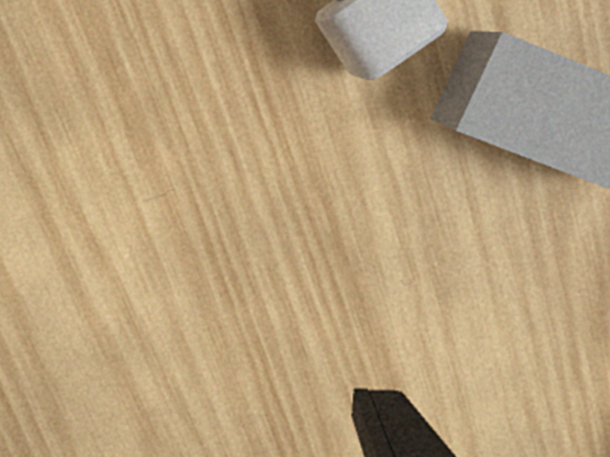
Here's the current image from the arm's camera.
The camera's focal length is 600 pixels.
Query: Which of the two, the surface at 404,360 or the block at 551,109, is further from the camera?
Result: The surface at 404,360.
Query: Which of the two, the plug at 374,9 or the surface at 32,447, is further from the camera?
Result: The surface at 32,447.
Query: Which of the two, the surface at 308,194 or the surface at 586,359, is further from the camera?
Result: The surface at 586,359.
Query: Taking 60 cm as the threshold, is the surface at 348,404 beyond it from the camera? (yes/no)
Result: No.
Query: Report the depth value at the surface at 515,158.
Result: Approximately 21.0 cm.
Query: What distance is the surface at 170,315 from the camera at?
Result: Approximately 21.2 cm.
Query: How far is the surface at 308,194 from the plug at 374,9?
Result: Approximately 6.7 cm.
